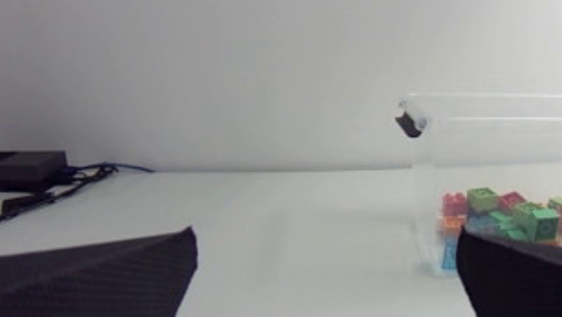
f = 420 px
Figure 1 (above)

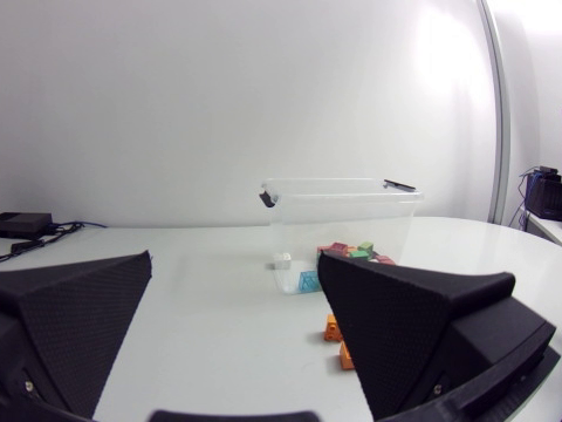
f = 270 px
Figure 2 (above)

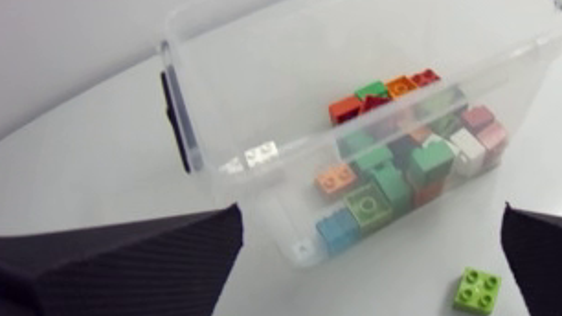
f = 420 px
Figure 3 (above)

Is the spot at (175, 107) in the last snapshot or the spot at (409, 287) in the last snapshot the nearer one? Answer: The spot at (175, 107) in the last snapshot.
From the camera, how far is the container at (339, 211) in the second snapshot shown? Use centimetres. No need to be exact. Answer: It's roughly 41cm from the lens.
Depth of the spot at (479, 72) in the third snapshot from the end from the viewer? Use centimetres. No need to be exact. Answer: That's 74cm.
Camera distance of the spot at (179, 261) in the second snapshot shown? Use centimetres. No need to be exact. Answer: The spot at (179, 261) in the second snapshot shown sits about 54cm away.
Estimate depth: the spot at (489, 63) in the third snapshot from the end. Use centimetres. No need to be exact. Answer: It's about 73cm away.
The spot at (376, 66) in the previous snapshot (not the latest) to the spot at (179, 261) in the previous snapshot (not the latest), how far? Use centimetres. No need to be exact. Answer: It's about 88cm.
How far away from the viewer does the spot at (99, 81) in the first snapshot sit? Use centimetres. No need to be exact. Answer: About 81cm.
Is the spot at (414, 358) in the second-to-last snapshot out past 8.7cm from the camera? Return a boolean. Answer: False
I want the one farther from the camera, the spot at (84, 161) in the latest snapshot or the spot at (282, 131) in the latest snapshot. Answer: The spot at (84, 161) in the latest snapshot, by depth.
